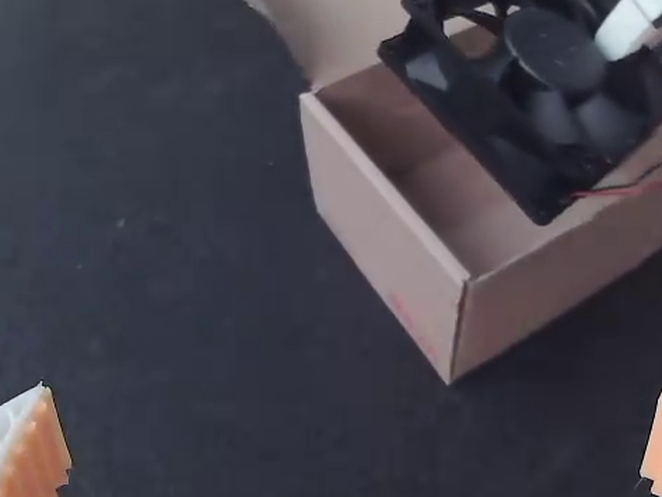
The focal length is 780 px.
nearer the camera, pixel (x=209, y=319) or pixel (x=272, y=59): pixel (x=209, y=319)
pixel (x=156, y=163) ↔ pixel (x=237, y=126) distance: 5.5 centimetres
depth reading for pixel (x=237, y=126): 46.6 centimetres
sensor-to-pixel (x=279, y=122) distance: 46.5 centimetres
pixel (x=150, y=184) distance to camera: 44.5 centimetres
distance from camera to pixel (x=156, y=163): 45.4 centimetres
